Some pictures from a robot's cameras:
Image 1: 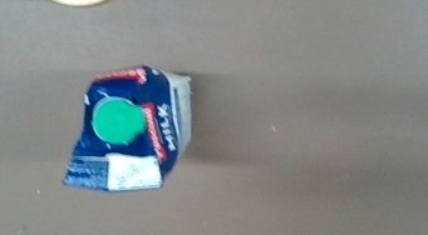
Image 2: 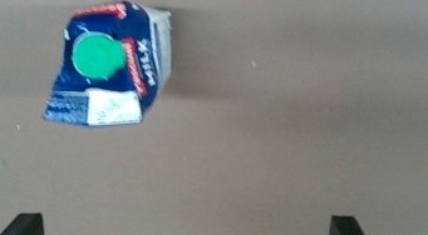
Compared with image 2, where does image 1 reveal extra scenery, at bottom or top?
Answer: top
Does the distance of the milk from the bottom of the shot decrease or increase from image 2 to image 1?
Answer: decrease
